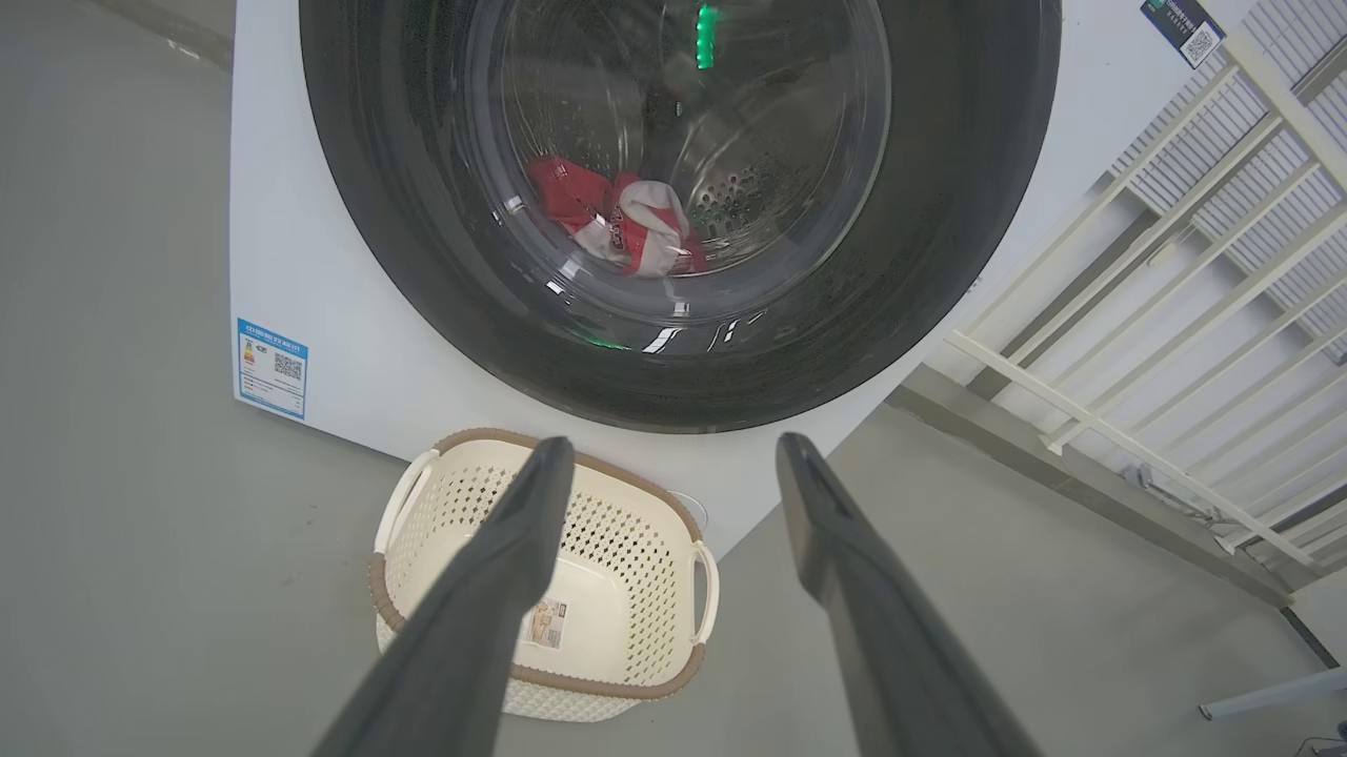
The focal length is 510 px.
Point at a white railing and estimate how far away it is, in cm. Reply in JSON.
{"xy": [1204, 397], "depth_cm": 155.4}
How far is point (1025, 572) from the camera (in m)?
1.169
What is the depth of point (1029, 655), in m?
0.940
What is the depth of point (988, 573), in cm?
108.7
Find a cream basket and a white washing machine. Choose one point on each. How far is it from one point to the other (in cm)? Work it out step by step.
Cream basket: pixel (610, 648), depth: about 56.3 cm
White washing machine: pixel (624, 222), depth: about 49.0 cm
Gap in the image plane: about 44.4 cm
Depth gap = 56.3 - 49.0 = 7.3 cm
Straight-line distance = sqrt(gap in the image plane^2 + depth gap^2) = sqrt(44.4^2 + 7.3^2) = 45.0 cm
